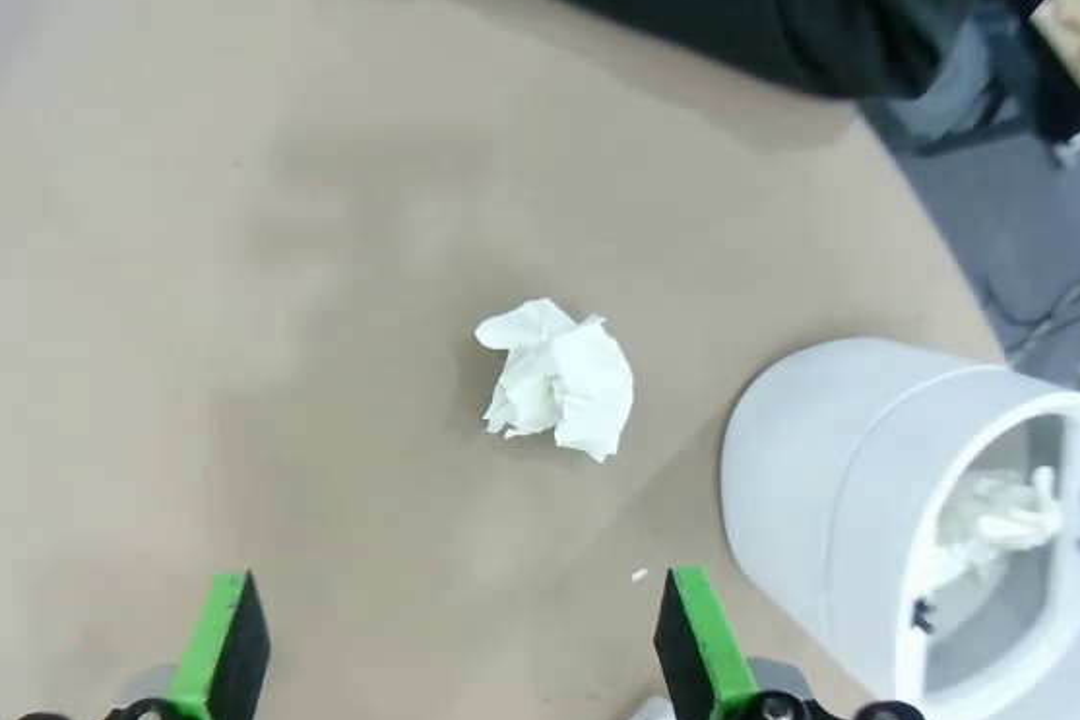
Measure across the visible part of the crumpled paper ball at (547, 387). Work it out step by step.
True size ≈ 5.0 cm
Endpoints: (536, 433), (567, 315)
Size in the image = √((567 − 536)² + (433 − 315)²) = 122 px
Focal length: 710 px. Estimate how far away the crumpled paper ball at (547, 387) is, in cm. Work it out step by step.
Distance from the camera = focal length × true size / size in the image = 710 × 5.0 / 122 = 29.1 cm
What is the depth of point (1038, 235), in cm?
142.5
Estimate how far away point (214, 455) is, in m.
0.273
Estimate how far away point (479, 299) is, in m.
0.281
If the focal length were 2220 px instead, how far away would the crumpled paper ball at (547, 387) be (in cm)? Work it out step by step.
Distance from the camera = focal length × true size / size in the image = 2220 × 5.0 / 122 = 91.0 cm
